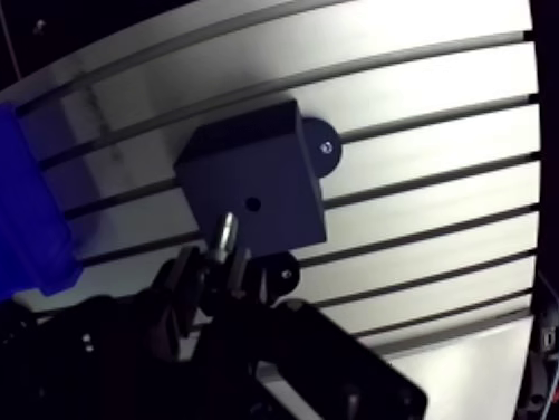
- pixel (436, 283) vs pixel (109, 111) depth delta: 3 inches.
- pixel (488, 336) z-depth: 15 inches.
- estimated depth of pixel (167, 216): 13 inches.
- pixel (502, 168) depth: 12 inches.
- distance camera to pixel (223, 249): 7 inches.
